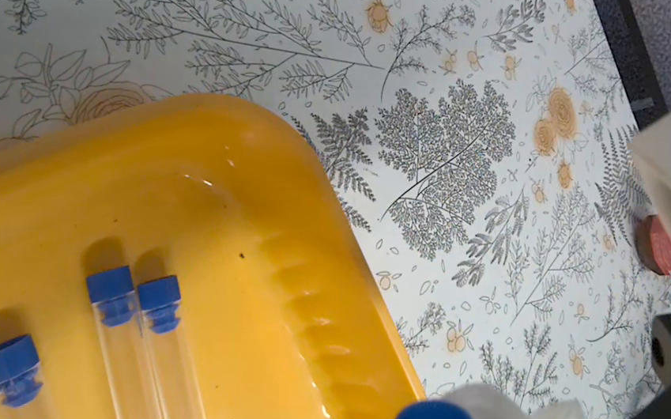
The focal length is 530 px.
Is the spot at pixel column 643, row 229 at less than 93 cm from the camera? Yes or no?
yes
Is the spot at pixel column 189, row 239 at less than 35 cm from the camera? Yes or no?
yes
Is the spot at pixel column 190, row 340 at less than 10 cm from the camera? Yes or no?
no
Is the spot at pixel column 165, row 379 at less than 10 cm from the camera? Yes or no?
no
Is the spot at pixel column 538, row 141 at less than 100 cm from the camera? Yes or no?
yes
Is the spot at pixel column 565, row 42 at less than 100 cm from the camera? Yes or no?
yes
